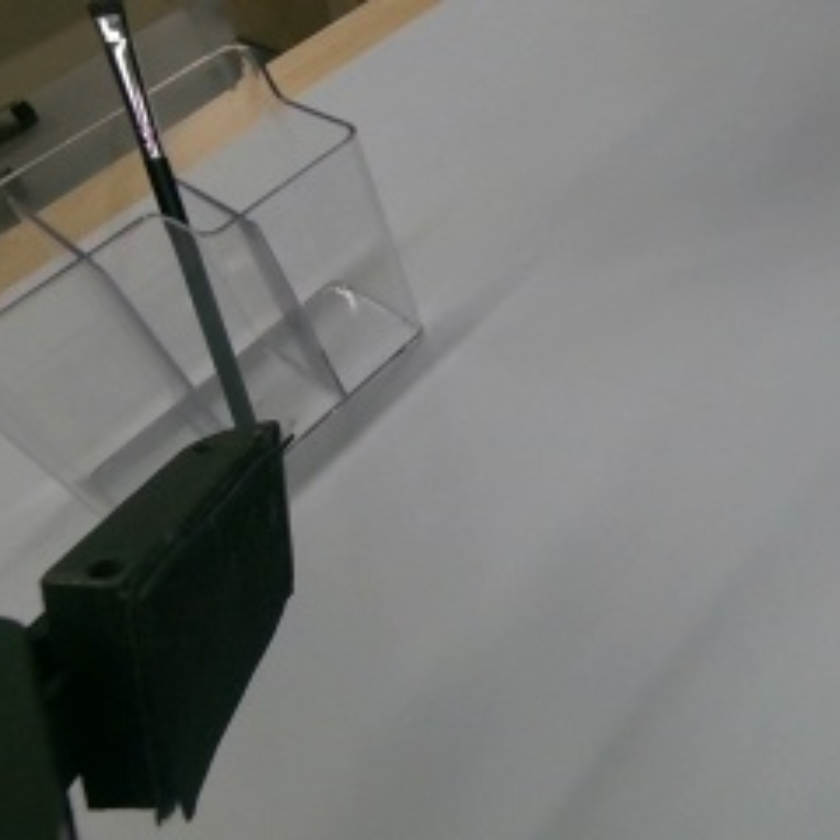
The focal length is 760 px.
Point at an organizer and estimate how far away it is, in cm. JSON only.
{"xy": [78, 309], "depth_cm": 18.7}
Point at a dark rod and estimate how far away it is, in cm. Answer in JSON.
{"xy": [215, 341], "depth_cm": 21.9}
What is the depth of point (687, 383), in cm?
25.2
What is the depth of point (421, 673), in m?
0.207
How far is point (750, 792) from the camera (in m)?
0.175
